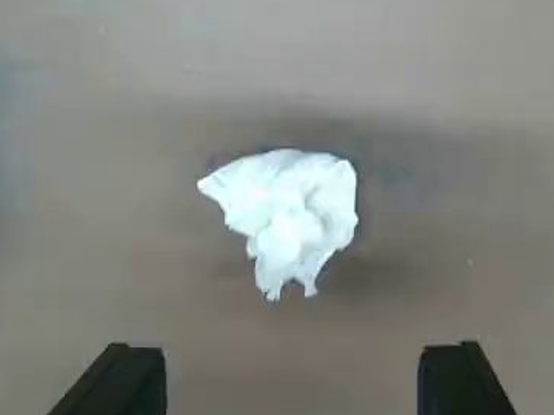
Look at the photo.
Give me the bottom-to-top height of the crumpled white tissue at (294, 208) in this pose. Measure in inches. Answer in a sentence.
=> Its top is 1.5 in up.
